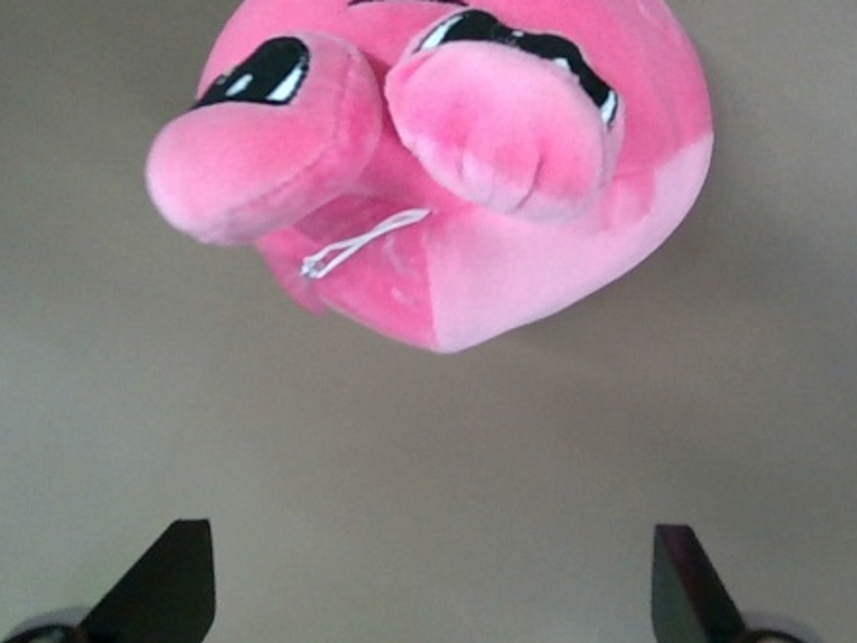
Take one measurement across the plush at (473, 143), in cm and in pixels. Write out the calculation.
Real size ≈ 16.0 cm
Endpoints: (244, 2), (650, 252)
Apparent size = √((650 − 244)² + (252 − 2)²) = 477 px
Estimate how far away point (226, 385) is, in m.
0.42
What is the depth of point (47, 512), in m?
0.48
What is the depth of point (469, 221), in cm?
21.3
